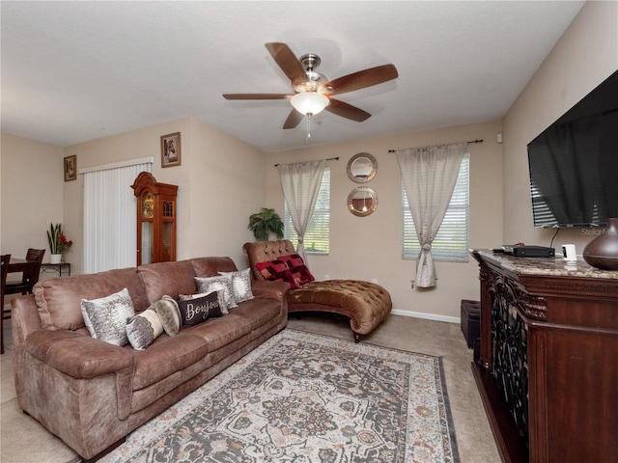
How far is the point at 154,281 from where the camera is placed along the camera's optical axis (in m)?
2.39

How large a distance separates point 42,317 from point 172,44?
7.17 feet

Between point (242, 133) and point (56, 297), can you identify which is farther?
point (242, 133)

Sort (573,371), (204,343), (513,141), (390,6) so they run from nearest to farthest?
(573,371) < (390,6) < (204,343) < (513,141)

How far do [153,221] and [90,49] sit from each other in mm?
1777

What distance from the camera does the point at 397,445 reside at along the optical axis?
4.96 feet

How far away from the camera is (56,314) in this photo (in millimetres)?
1726

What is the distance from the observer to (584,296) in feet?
3.43

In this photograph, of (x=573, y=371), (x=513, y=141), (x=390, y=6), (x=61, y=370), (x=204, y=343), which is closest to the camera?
(x=573, y=371)

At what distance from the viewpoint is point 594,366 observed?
1058 millimetres

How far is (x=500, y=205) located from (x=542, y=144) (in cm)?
179

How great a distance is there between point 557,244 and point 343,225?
2728 millimetres

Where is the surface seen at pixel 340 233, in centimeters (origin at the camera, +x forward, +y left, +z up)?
(443, -53, -4)

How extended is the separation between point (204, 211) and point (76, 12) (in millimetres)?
2202

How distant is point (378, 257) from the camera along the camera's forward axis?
4.16m

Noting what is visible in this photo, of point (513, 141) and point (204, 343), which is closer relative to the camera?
point (204, 343)

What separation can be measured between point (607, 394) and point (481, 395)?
3.51 ft

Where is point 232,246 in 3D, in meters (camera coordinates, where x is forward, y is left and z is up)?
(4.12, 1.22, -0.24)

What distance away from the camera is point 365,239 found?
13.9 ft

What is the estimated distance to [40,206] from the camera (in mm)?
4273

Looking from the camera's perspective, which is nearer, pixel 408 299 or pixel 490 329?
pixel 490 329

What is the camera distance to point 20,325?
5.35 ft

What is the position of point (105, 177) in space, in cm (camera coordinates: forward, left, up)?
(401, 313, 83)
